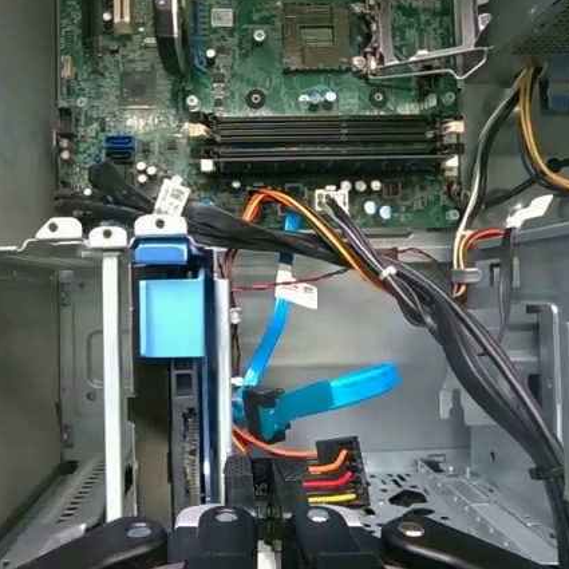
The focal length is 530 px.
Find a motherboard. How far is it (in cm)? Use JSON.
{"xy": [212, 72], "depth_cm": 32.3}
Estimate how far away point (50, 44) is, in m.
0.310
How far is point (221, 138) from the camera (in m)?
0.310
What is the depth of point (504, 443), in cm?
28.8
